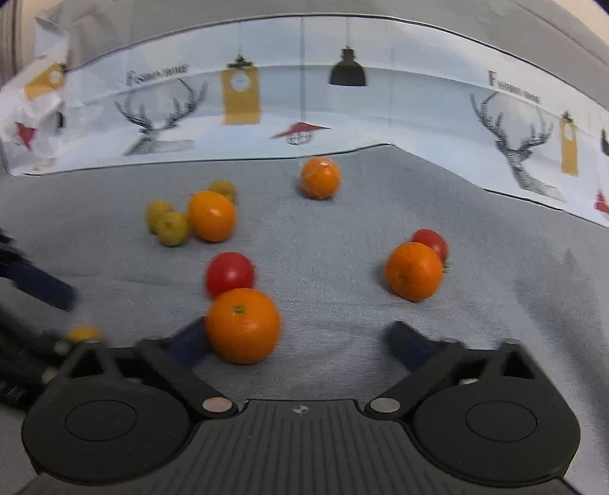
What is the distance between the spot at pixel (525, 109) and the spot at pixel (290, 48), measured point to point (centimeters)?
39.2
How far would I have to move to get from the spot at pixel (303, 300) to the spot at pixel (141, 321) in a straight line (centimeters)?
9.6
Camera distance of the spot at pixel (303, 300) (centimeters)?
16.1
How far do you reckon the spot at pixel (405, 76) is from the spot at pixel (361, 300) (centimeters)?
35.8
